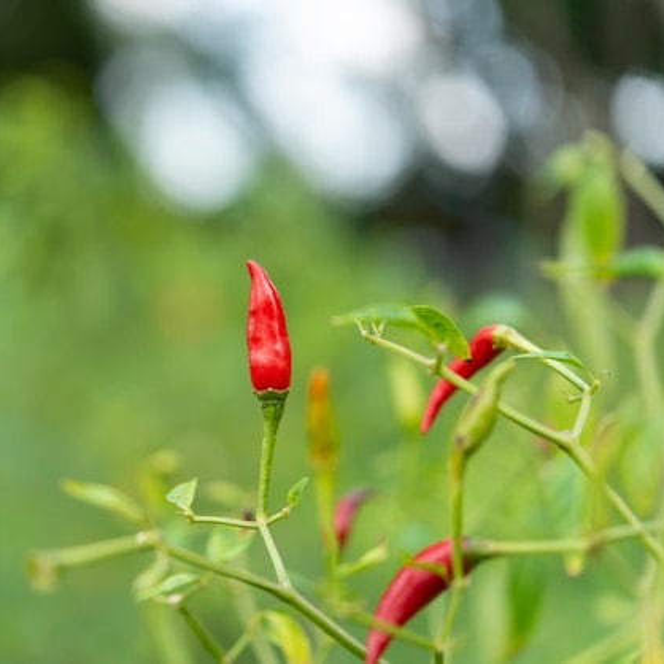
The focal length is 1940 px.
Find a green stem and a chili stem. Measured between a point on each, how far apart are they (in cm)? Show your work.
Green stem: at (456, 544), depth ≈ 38.6 cm
Chili stem: at (272, 591), depth ≈ 39.2 cm
Offset across the image ≈ 3.8 cm
Depth offset = 39.2 − 38.6 = 0.6 cm
Straight-line distance = √(offset across the image² + depth offset²) = √(3.8² + 0.6²) = 3.8 cm
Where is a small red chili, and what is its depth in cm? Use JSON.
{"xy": [267, 334], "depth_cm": 39.7}
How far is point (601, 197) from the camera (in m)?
0.558
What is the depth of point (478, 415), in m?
0.362
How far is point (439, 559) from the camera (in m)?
0.405
